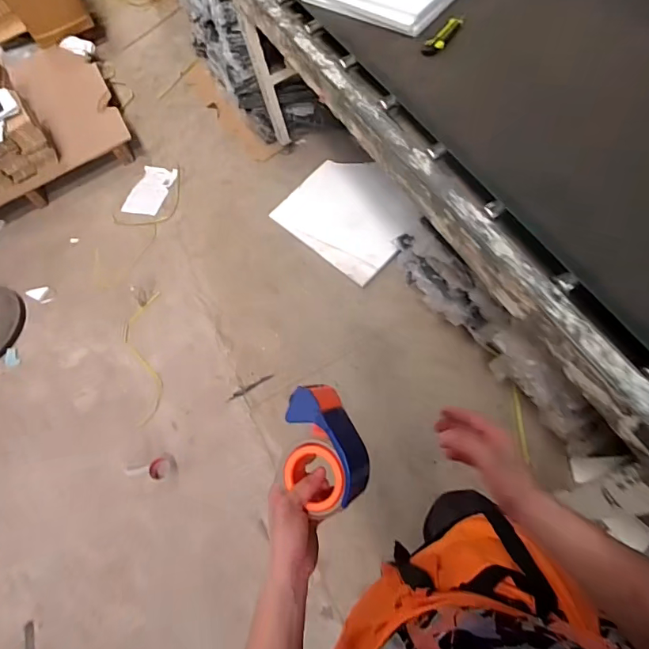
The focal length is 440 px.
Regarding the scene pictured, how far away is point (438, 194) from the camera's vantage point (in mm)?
909

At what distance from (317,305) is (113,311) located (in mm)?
885

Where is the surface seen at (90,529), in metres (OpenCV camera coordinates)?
(-0.798, 0.701, 1.514)

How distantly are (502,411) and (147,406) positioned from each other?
126.6 cm

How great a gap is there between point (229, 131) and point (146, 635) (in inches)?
85.01

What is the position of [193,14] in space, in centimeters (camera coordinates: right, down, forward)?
(-61.8, -146.2, 209.4)

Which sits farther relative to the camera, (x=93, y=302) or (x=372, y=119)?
(x=93, y=302)

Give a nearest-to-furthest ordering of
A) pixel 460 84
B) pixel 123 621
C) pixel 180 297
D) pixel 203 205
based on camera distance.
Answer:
pixel 460 84 → pixel 123 621 → pixel 180 297 → pixel 203 205

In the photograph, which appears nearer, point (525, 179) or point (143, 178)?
point (525, 179)

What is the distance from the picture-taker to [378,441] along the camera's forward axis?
4.755 feet

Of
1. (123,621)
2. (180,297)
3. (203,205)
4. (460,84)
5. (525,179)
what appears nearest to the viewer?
(525,179)

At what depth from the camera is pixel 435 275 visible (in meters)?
1.414

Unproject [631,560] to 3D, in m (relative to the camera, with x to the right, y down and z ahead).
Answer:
(0.270, 0.208, 0.390)

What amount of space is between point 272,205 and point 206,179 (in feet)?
1.352

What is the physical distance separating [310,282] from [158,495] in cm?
96.9

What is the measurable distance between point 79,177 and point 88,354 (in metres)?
1.019

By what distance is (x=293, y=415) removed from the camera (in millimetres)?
503

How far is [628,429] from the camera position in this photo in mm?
706

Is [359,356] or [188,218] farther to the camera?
[188,218]

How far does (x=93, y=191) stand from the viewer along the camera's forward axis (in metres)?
2.228

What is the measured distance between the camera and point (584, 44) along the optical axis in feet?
4.599

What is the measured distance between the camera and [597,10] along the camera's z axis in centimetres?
135.4

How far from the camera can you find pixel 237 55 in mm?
1786
